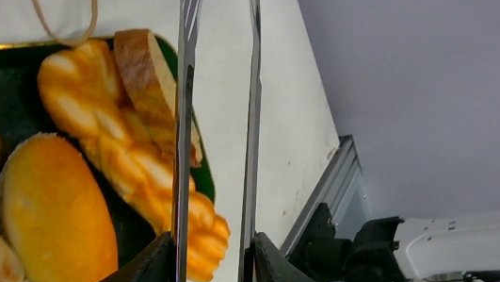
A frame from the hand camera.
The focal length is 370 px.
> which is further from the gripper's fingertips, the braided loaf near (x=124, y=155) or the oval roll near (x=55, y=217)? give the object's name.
braided loaf
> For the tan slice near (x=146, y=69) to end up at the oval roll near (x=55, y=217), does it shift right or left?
left
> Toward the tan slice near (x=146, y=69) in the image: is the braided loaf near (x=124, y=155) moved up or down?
up
